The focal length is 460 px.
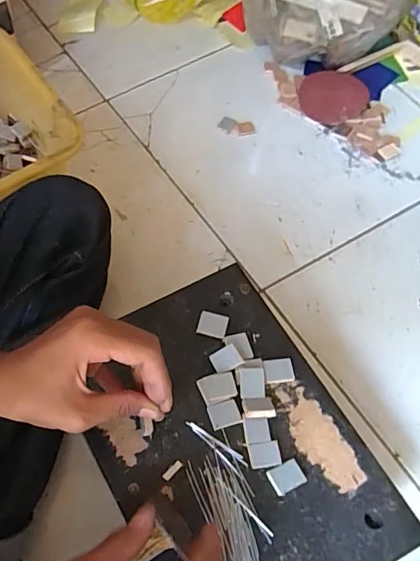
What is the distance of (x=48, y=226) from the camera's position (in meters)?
0.458

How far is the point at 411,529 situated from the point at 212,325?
0.220 metres

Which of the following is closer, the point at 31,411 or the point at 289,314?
the point at 31,411

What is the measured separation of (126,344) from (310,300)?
1.163 feet

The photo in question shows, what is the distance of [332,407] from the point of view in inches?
15.82

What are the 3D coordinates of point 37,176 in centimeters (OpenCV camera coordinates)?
(-19.5, -11.2, 50.4)

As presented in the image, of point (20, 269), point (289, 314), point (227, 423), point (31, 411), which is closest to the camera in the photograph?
point (31, 411)

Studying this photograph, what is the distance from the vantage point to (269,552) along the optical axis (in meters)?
0.338

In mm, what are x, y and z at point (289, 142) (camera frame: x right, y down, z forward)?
(106, -191, 735)

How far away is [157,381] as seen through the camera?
0.306m

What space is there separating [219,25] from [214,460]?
0.738 metres

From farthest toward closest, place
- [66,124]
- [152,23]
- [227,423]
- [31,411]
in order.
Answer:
[152,23] → [66,124] → [227,423] → [31,411]

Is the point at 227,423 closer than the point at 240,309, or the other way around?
the point at 227,423

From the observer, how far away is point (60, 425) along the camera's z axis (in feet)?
0.961

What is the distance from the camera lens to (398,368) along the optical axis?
577 millimetres

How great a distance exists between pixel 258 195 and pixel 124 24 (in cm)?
40.3

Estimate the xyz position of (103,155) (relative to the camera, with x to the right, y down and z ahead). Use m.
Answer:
(-0.163, -0.177, 0.688)

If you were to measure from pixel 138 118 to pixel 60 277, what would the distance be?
361 millimetres

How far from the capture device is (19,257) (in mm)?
436

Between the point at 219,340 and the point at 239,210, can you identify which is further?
the point at 239,210

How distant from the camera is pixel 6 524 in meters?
0.363

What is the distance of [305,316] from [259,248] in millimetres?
109

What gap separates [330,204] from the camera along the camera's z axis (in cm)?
68.5
